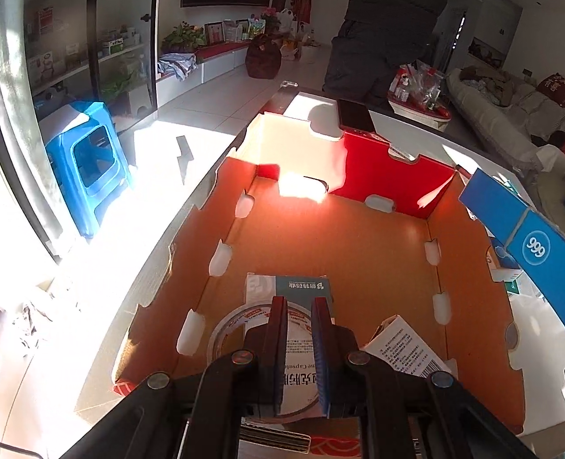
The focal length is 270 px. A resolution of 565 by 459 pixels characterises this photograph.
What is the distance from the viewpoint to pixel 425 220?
0.329 metres

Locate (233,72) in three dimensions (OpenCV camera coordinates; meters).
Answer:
(-0.487, -1.516, 2.292)

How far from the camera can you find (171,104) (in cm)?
166.5

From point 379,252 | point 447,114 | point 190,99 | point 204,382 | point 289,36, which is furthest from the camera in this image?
point 289,36

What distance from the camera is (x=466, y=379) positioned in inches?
6.23

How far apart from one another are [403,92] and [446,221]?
4.710ft

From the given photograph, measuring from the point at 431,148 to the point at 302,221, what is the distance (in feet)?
1.345

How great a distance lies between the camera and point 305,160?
31.4cm

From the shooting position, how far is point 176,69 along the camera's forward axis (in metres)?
1.393

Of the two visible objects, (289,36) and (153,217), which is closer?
(153,217)

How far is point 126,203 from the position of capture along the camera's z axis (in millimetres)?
986

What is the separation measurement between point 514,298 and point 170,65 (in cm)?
186.1

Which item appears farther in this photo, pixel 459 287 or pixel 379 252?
pixel 379 252

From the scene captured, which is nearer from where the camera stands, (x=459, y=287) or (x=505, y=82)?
(x=459, y=287)

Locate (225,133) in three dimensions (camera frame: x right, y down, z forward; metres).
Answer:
(-0.329, -0.543, 1.458)

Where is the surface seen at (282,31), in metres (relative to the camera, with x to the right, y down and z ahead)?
(-0.041, -2.660, 2.937)

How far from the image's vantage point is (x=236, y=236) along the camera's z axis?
0.267 meters

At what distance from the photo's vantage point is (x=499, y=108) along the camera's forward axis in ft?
6.549

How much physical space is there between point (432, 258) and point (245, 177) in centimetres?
23.4

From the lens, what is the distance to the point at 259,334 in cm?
9.3

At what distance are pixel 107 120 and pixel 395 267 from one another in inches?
38.94

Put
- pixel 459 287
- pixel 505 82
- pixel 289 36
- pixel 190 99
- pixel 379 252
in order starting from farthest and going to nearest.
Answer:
pixel 289 36 → pixel 505 82 → pixel 190 99 → pixel 379 252 → pixel 459 287

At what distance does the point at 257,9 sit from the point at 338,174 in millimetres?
3399
